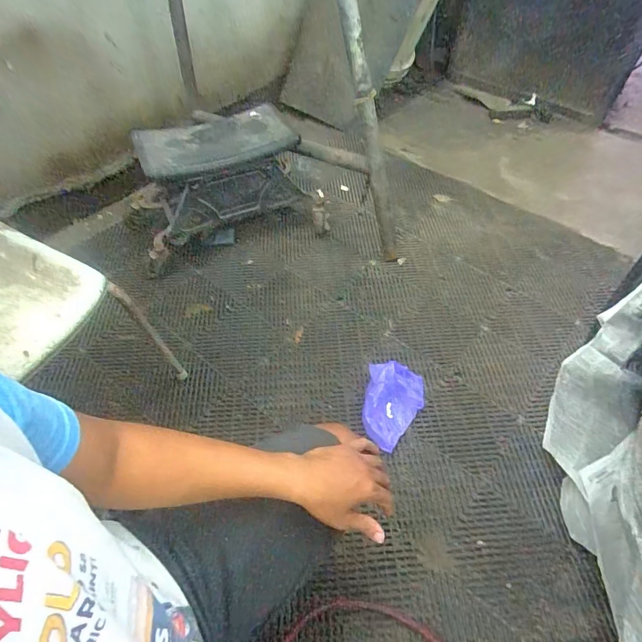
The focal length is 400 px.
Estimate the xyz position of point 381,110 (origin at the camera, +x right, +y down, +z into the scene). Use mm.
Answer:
(327, -1142, 2168)

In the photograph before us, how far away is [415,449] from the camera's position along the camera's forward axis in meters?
0.95

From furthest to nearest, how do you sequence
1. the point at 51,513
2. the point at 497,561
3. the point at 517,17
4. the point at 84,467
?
the point at 517,17
the point at 497,561
the point at 84,467
the point at 51,513

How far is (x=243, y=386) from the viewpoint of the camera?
1.05 metres

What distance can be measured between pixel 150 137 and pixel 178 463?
1007mm

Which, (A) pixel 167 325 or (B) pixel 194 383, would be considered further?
(A) pixel 167 325

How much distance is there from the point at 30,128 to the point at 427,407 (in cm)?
170.5

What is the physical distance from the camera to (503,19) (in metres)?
1.76

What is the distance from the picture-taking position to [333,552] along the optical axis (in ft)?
2.62

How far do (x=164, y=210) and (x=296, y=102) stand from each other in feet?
3.03

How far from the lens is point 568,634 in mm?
734

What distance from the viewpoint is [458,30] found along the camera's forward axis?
5.846 ft

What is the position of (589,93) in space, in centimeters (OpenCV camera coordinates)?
(125.1, -105.9, 186.2)

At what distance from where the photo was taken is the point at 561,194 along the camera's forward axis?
1.57m

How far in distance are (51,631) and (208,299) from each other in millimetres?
1021

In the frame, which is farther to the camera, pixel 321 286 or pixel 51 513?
pixel 321 286

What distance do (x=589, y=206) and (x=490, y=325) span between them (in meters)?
0.77

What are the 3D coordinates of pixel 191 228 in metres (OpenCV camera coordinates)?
(-0.395, -0.283, 1.219)

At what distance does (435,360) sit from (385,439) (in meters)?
0.28

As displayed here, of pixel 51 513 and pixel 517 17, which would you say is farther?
pixel 517 17

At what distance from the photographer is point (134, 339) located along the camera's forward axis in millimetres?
1081

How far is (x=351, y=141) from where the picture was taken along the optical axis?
6.140ft

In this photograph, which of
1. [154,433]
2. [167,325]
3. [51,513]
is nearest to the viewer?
[51,513]
